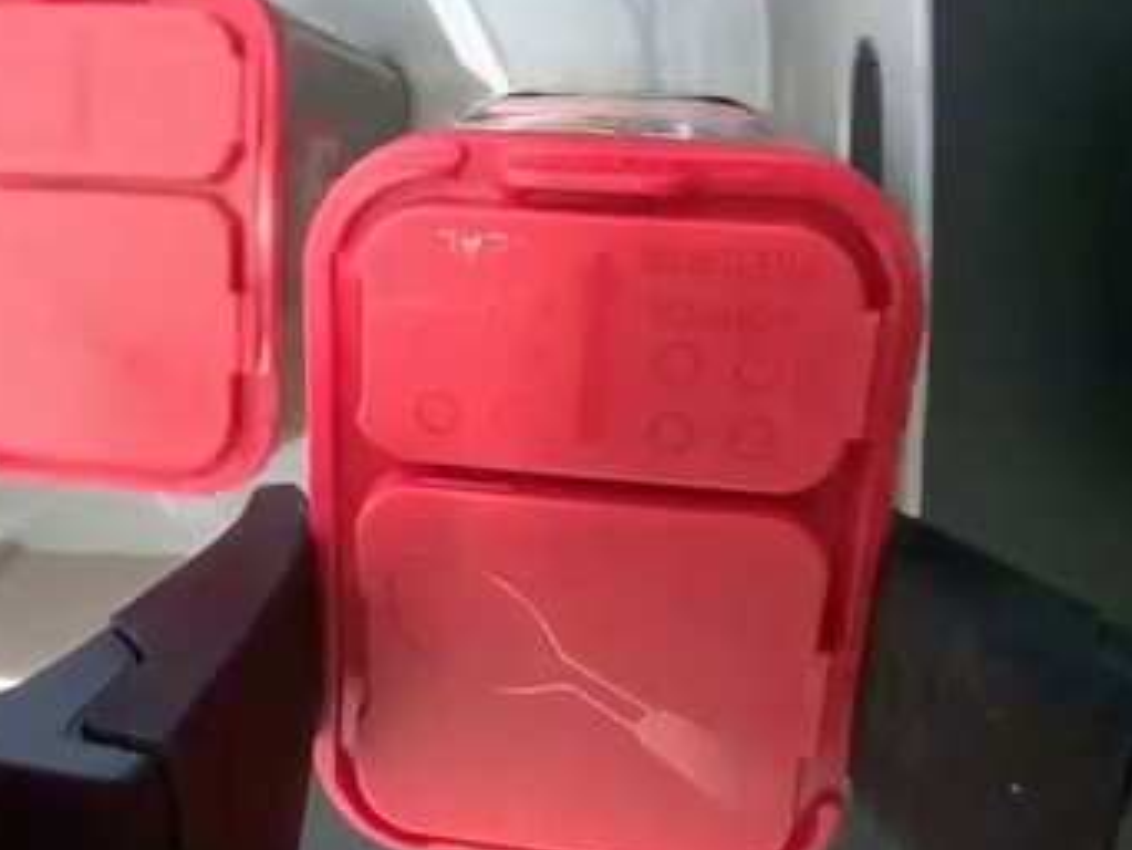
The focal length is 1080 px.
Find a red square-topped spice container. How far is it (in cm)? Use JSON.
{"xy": [595, 496], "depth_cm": 8.6}
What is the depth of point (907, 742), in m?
0.083
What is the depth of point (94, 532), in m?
0.231
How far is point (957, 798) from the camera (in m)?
0.077
